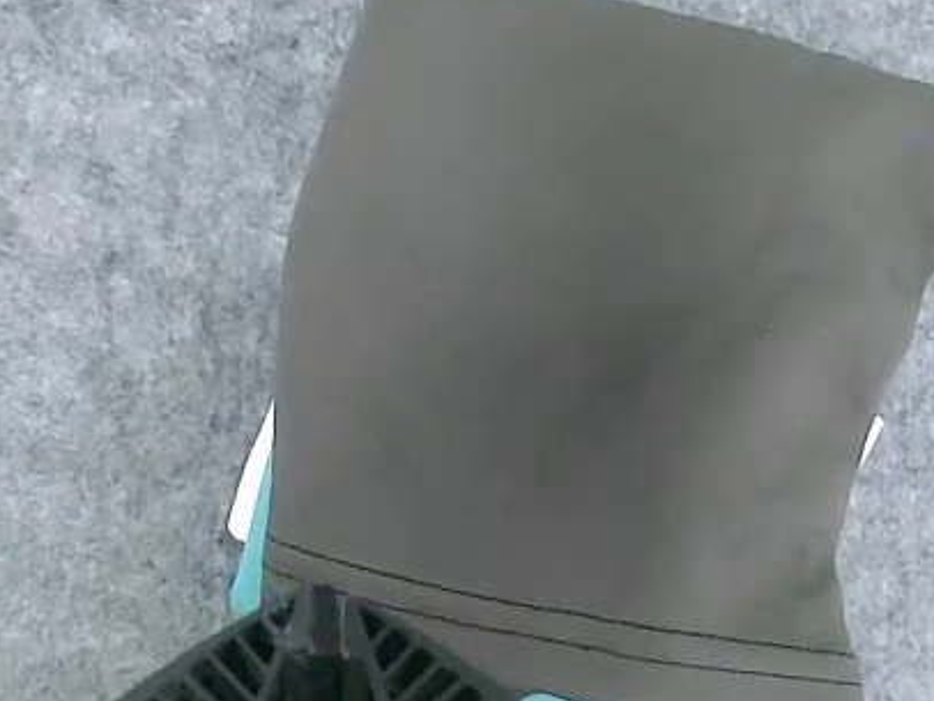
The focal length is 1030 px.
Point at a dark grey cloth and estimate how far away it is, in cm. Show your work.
Location: (619, 249)
Edge pixels: (287, 268), (872, 412)
Apparent size = √((872 − 287)² + (412 − 268)²) = 602 px
True size ≈ 14.5 cm
Distance from the camera = focal length × true size ÷ apparent size = 1030 × 14.5 ÷ 602 = 24.8 cm
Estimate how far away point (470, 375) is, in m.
0.24
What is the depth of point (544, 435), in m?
0.24
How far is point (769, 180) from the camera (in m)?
0.25
